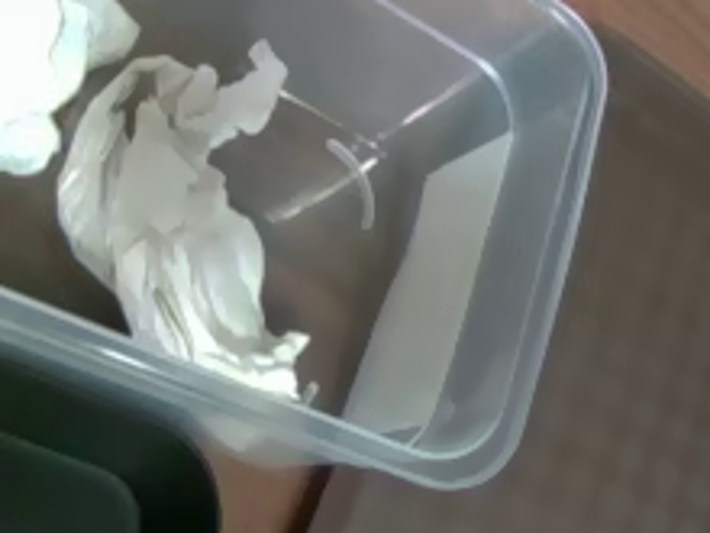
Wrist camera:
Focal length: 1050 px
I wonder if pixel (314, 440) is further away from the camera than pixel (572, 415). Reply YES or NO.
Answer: NO.
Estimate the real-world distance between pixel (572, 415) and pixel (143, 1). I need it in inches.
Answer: That's roughly 7.6 inches.
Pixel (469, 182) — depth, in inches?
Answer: Pixel (469, 182) sits about 12.0 inches away.
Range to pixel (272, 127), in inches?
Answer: The depth is 13.3 inches.
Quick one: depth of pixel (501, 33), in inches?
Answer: 11.1 inches.
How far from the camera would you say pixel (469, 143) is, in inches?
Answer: Its depth is about 12.3 inches.
